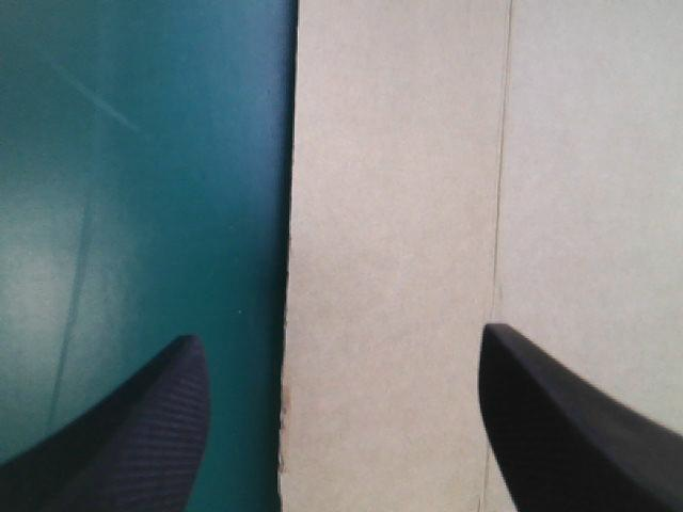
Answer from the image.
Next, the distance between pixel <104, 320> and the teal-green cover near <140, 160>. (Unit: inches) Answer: The distance from pixel <104, 320> to the teal-green cover near <140, 160> is 2.7in.
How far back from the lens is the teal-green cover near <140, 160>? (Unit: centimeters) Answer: Measured from the camera, the teal-green cover near <140, 160> is 22.6cm away.
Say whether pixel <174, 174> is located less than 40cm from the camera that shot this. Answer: Yep
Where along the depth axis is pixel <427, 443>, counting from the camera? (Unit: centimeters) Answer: The estimated depth of pixel <427, 443> from the camera is 24.8cm.
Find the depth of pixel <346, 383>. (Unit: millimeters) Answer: The camera is separated from pixel <346, 383> by 241mm.
